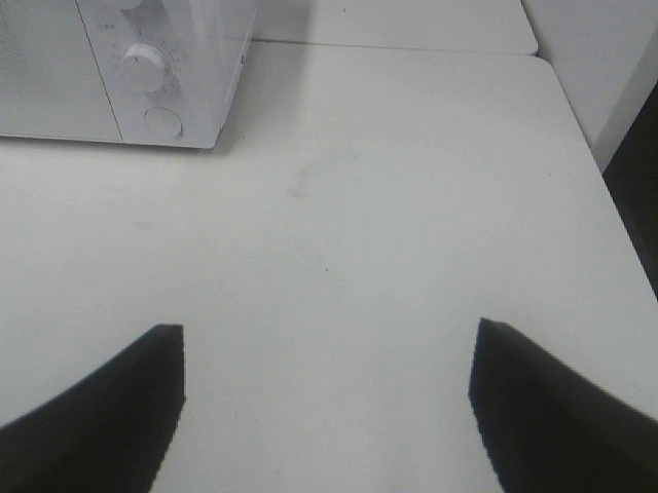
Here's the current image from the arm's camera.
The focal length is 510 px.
**Question:** Does reaching the round button at column 162, row 122 mean moving the hand left or right?
Options: left | right
**Answer:** left

**Question:** Suppose you drive the end effector forward by 90 centimeters. Would you still come up short of the round button at column 162, row 122?
Options: No | Yes
**Answer:** No

